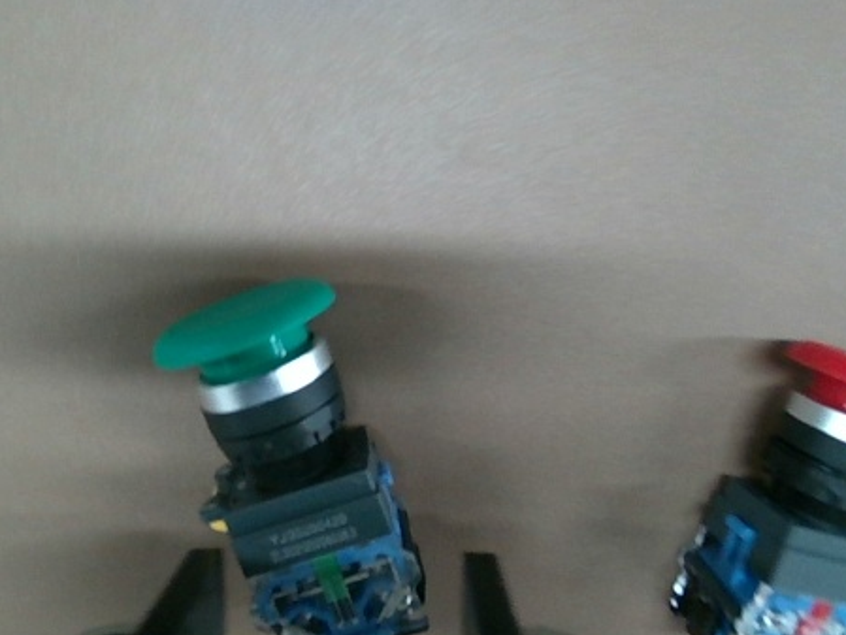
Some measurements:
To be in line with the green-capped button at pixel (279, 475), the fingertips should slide 1.3 centimetres to the left.
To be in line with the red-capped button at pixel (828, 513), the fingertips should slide 11.0 centimetres to the right.
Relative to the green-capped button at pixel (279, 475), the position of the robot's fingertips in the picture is lower.
